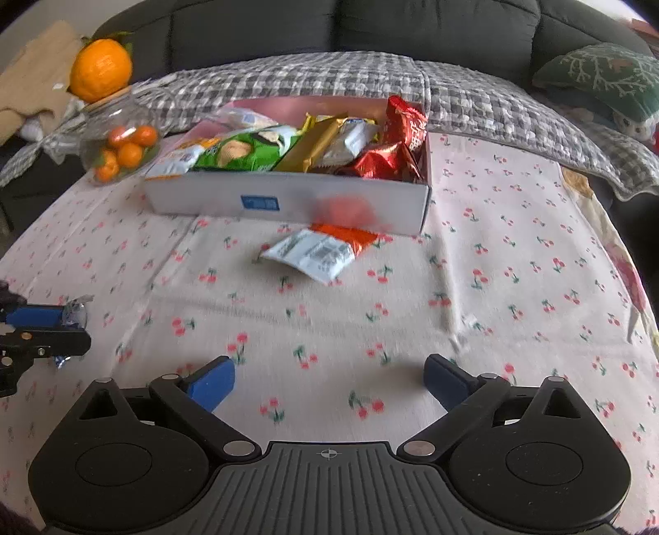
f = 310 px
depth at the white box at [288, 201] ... 22.0 cm.
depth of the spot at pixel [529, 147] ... 31.1 cm.
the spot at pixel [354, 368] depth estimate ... 15.1 cm.
